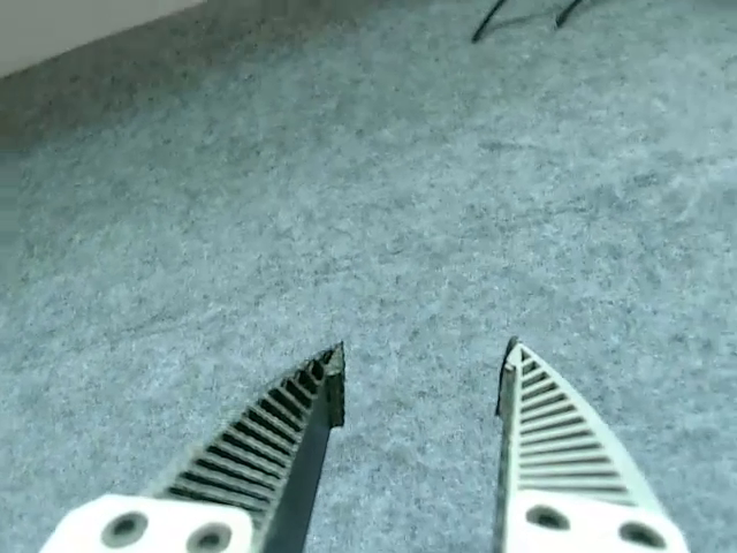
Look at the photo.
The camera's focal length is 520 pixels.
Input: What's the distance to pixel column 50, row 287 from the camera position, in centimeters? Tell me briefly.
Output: It's 28.5cm away.
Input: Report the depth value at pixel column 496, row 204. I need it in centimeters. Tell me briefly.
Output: Maybe 24.1cm.
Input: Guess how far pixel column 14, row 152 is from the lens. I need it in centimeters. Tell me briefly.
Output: About 35.2cm from the camera.
